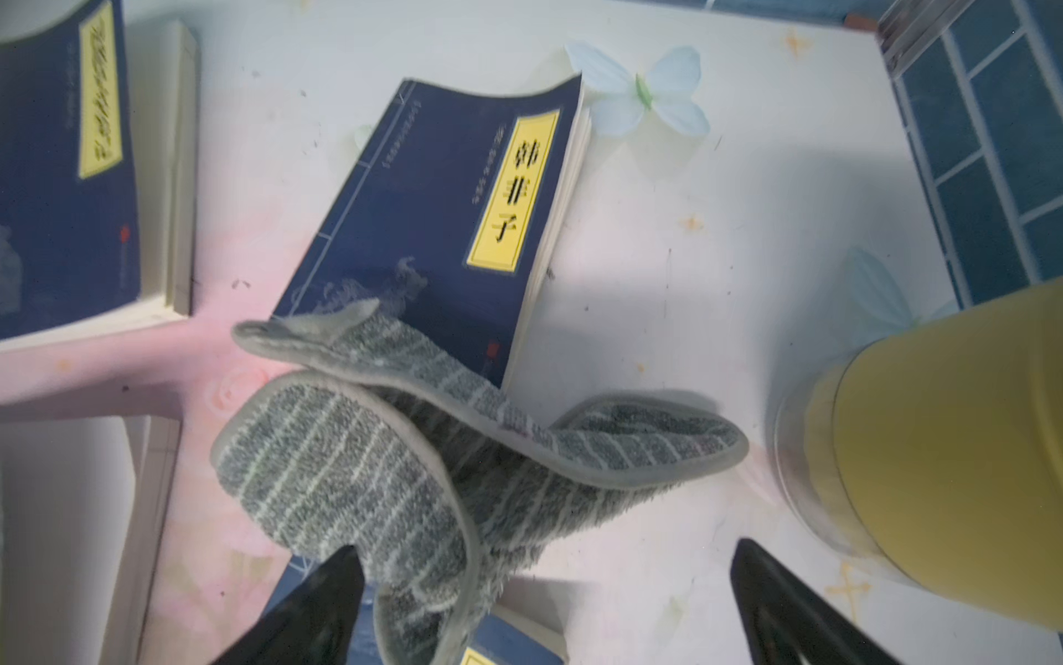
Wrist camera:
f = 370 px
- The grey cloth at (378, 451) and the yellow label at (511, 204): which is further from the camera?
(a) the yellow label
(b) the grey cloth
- (a) the yellow label
